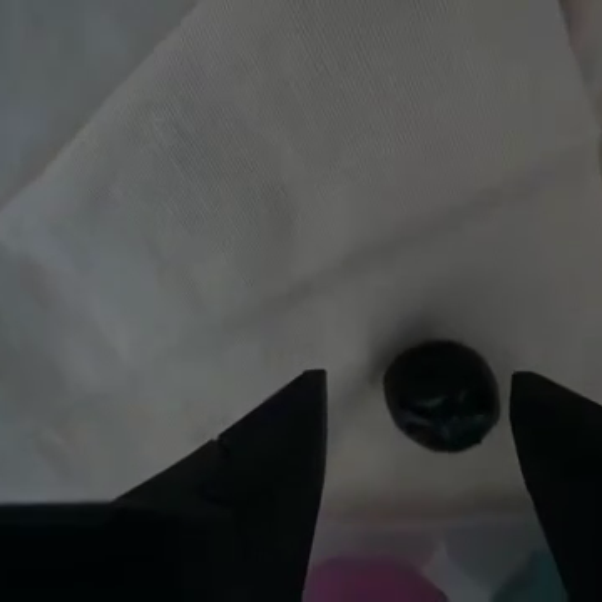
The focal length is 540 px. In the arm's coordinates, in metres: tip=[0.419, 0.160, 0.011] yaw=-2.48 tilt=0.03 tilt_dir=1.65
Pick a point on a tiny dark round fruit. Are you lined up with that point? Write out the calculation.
Tiny dark round fruit: at (442, 397)
Where the gripper would land: (421, 398)
Gap right in the image ≈ 0.004 m
Gap up in the image ≈ 0.001 m
Image right, in the arm's axes = (cos(yaw), sin(yaw)) = (cos(-2.48), sin(-2.48)) = (-0.789, -0.614)
Image up, in the arm's axes = (-sin(yaw), cos(yaw)) = (0.614, -0.789)
Move = gap right × image right + gap up × image up = 0.004 × (-0.789, -0.614) + 0.001 × (0.614, -0.789) = (-0.003, -0.003) m
New position = tip + move = (0.419, 0.160) + (-0.003, -0.003) = (0.416, 0.157) m
Length of the move = √((-0.003)² + (-0.003)²) = 0.004 m
Lined up (within 0.02 m)? 0.004 < 0.02, so yes
